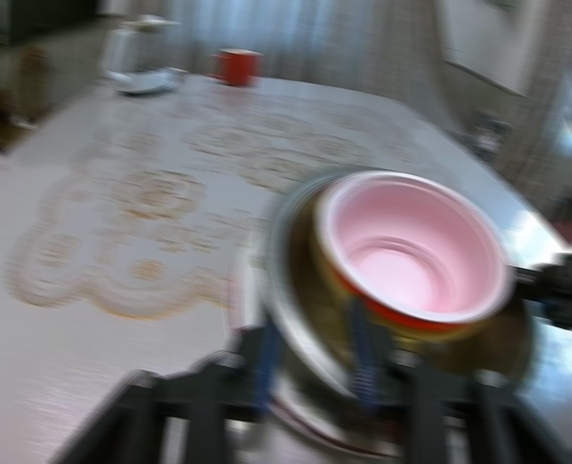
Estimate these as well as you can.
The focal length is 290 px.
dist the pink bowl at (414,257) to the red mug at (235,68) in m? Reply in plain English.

In the real scene, the pink bowl at (414,257) and the red mug at (235,68) are separated by 0.624m, point to point.

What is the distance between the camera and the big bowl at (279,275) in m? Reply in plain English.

The big bowl at (279,275) is at a depth of 0.121m.

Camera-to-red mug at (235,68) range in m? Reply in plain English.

Judging by eye, the red mug at (235,68) is 0.602m from the camera.

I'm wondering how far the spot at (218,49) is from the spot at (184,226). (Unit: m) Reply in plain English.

The distance from the spot at (184,226) to the spot at (218,49) is 1.700m.

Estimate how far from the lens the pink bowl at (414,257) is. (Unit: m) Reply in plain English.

Relative to the camera, the pink bowl at (414,257) sits at a depth of 0.186m.

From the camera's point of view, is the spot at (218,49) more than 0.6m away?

Yes.

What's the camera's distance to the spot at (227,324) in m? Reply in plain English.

The spot at (227,324) has a depth from the camera of 0.179m.

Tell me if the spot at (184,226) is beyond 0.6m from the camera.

No.

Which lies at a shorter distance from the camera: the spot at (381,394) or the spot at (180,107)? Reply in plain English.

Out of the spot at (381,394) and the spot at (180,107), closest to the camera is the spot at (381,394).

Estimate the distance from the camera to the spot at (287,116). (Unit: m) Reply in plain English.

The distance from the camera to the spot at (287,116) is 0.502m.

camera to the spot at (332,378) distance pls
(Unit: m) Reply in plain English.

The spot at (332,378) appears at a camera distance of 0.091m.

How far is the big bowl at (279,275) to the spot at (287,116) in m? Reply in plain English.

The direct distance between the big bowl at (279,275) and the spot at (287,116) works out to 0.446m.

